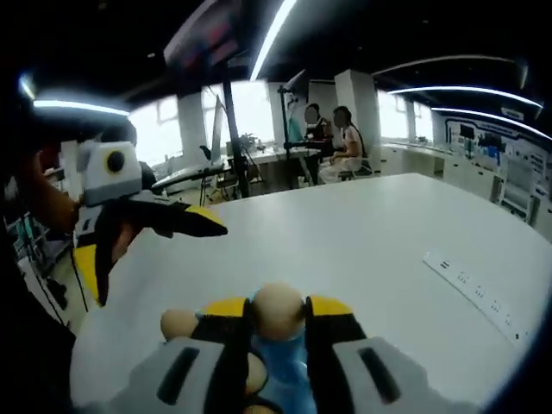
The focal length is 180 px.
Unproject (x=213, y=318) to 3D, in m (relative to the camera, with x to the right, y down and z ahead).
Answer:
(-0.031, 0.050, 0.072)

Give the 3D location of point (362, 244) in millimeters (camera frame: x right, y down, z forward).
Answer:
(140, 53, 276)

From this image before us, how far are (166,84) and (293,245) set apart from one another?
15.600ft

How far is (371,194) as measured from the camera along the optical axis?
48.6 centimetres

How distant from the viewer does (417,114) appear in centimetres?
412.1

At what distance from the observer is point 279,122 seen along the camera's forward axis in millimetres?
3874

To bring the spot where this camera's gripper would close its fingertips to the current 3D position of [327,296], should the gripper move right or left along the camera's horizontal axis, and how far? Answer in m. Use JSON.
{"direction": "right", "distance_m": 0.046}

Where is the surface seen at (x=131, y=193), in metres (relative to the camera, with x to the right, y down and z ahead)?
(-0.168, -0.022, 0.156)

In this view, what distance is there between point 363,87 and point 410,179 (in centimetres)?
380.4

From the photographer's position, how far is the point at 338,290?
0.198m

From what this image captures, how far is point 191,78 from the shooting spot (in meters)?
0.567

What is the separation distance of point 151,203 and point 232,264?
6.36 inches

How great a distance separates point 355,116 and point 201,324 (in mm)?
4146

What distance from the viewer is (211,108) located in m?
3.484

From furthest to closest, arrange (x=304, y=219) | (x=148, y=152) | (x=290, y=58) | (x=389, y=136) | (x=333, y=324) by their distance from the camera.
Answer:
(x=389, y=136)
(x=148, y=152)
(x=290, y=58)
(x=304, y=219)
(x=333, y=324)

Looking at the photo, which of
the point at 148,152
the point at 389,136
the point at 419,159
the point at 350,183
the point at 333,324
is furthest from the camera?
the point at 389,136

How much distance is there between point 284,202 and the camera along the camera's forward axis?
49.5 cm

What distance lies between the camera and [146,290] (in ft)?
0.686

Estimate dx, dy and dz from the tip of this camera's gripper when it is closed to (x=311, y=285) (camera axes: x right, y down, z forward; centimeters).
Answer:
(3.0, 3.5, 8.5)

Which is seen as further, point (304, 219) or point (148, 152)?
point (148, 152)

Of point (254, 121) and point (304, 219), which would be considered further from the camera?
point (254, 121)

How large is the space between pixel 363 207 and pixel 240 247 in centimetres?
30.0

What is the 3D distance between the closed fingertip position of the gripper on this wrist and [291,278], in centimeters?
10.7

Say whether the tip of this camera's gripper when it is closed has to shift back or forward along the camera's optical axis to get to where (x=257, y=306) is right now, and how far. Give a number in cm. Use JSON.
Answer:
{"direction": "back", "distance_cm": 2.4}

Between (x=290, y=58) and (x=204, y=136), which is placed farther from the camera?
(x=204, y=136)

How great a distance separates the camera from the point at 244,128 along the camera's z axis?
372.0cm

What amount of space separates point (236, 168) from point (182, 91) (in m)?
4.178
